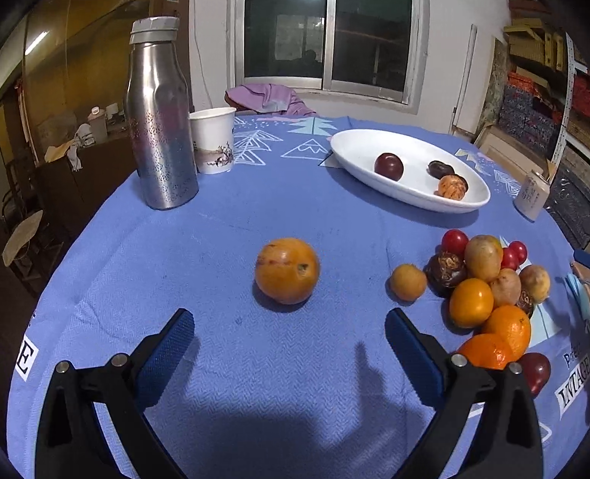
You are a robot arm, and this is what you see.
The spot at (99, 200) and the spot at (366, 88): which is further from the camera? The spot at (366, 88).
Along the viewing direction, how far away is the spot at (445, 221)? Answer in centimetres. 24.6 cm.
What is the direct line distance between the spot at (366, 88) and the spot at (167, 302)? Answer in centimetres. 157.4 cm.
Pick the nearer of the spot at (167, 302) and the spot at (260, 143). The spot at (167, 302).
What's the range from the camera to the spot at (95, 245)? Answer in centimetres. 17.7 cm.
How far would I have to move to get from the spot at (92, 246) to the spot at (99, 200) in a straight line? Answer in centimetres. 112.8 cm.
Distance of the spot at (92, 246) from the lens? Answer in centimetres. 17.5 cm.
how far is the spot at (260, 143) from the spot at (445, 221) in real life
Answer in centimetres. 31.8 cm.
